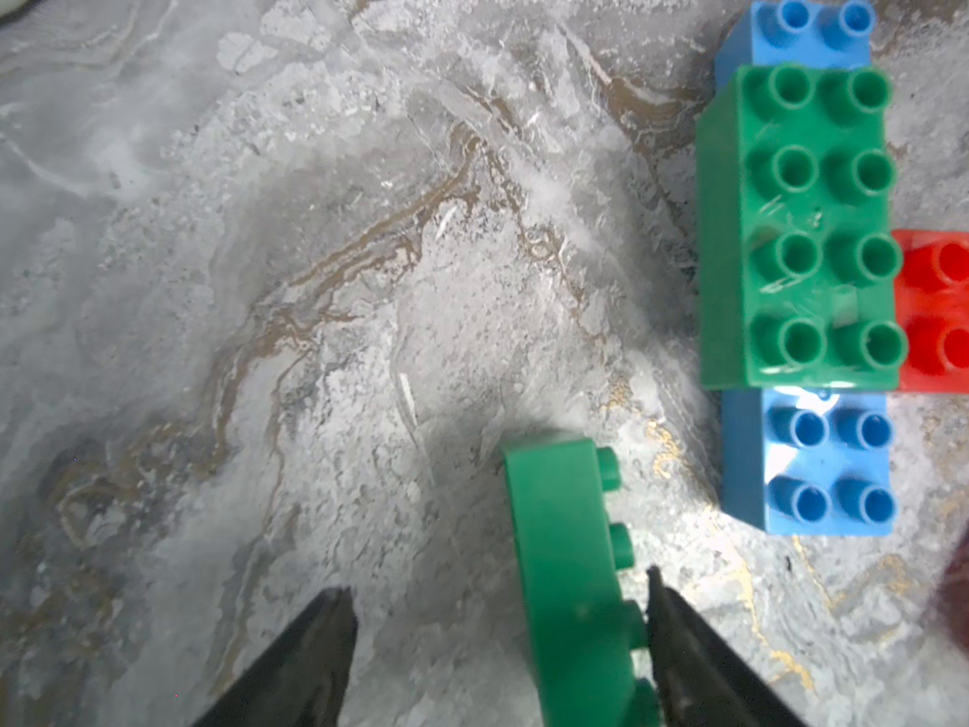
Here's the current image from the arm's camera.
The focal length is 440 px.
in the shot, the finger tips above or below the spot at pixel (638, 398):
below
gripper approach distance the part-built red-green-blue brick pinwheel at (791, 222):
36 millimeters
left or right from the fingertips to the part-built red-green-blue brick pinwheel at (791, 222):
right
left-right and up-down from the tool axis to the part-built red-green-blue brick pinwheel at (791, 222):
right 64 millimeters, up 72 millimeters
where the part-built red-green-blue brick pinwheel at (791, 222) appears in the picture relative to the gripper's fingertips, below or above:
above
